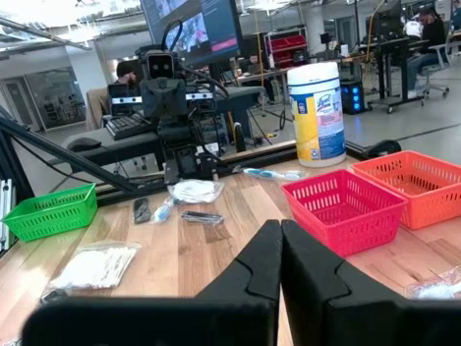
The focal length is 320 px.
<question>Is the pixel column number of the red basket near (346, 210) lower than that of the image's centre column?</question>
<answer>no</answer>
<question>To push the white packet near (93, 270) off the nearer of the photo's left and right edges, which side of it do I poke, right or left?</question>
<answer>right</answer>
